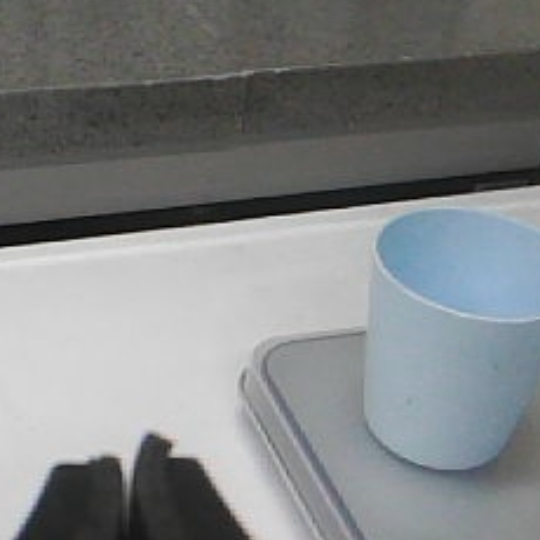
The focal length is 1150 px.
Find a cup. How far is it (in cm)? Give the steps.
Position in the image: (475, 292)
Edge pixels: (447, 468), (486, 212)
Size in the image = sqrt((486 - 447)^2 + (468 - 212)^2) = 259 px
Real size ≈ 10.0 cm
Depth = focal length * real size / size in the image = 1150 * 10.0 / 259 = 44.4 cm
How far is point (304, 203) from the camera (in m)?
0.693
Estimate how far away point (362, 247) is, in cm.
65.5
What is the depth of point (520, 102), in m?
0.680
